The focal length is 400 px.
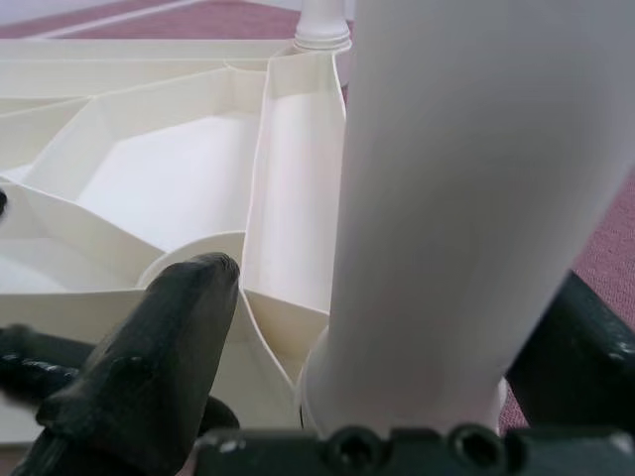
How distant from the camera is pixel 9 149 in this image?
0.775ft

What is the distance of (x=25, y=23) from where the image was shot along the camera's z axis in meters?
0.511

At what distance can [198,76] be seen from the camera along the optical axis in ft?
0.960

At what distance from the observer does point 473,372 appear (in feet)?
0.226

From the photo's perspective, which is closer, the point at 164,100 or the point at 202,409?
the point at 202,409

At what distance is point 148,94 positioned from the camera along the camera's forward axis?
27.6 centimetres

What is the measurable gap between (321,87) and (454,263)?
28.2 cm

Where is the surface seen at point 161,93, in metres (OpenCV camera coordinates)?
(-0.110, -0.094, 0.280)

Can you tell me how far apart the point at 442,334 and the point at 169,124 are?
272 mm

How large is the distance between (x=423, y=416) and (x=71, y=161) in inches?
9.13

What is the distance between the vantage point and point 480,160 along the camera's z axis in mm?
50

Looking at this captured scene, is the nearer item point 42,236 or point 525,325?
point 525,325

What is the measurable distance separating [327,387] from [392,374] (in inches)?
0.56

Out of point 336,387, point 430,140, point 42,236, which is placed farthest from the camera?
point 42,236

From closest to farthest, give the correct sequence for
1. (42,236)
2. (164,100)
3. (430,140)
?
(430,140) → (42,236) → (164,100)

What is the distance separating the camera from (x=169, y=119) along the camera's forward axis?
285 mm

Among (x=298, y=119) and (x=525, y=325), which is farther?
(x=298, y=119)

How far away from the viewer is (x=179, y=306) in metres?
0.068

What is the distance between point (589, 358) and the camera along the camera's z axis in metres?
0.061

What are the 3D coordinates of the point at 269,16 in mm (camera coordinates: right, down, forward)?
(-72, -302, 572)

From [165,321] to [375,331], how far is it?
3.3cm

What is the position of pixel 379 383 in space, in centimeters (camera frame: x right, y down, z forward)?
(1.0, 2.6, 6.9)
